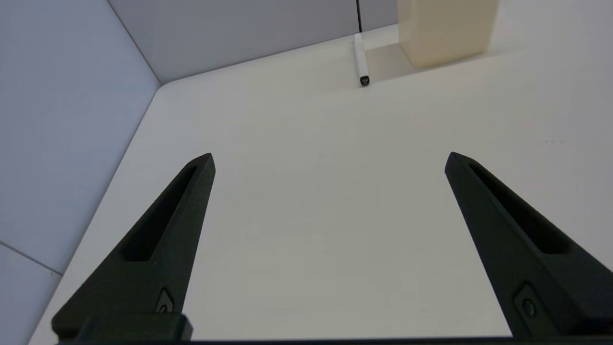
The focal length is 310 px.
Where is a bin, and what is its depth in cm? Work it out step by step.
Position in the image: (445, 29)
Edges: (398, 34), (492, 34)
Span in pixels = 492 - 398 = 94 px
Actual span ≈ 12.6 cm
Distance from the camera = focal length * actual span / span in pixels = 310 * 12.6 / 94 = 41.6 cm
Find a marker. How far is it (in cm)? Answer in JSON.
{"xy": [360, 60], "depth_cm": 47.6}
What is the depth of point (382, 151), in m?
0.354
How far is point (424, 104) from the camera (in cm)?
39.4
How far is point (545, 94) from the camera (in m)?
0.357
